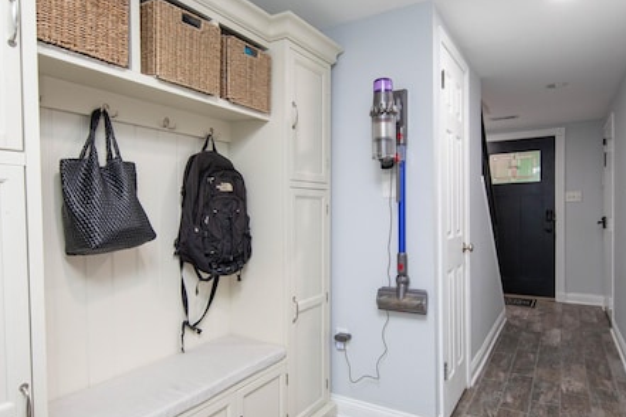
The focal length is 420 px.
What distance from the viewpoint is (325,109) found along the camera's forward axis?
2.39 meters

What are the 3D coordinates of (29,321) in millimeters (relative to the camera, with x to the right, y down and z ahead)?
(-736, 294, 1067)

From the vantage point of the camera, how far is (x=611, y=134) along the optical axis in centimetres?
414

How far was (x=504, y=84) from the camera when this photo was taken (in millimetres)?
3643

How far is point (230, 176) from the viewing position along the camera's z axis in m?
2.01

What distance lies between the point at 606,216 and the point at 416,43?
3.53 metres

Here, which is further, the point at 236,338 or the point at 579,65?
the point at 579,65

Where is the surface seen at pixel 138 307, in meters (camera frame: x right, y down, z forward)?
(-0.74, 0.42, 1.74)

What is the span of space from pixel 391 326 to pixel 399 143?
1.00 metres

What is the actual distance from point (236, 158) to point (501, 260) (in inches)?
181

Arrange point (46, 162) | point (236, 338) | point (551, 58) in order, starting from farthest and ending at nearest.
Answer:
point (551, 58)
point (236, 338)
point (46, 162)

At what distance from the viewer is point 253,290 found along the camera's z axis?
214 centimetres

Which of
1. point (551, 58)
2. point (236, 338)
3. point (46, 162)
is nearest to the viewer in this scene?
point (46, 162)

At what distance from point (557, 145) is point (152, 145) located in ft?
16.7

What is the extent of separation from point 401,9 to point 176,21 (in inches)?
49.1

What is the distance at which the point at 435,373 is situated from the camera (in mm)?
2164

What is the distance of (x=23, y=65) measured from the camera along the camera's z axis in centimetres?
109

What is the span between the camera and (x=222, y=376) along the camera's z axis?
5.42 feet

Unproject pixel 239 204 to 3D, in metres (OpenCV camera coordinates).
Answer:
(-0.36, -0.01, 2.02)

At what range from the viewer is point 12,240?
40.9 inches

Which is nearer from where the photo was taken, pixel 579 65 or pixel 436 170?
pixel 436 170

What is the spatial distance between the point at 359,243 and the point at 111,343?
4.42 ft

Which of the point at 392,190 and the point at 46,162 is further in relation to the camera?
the point at 392,190
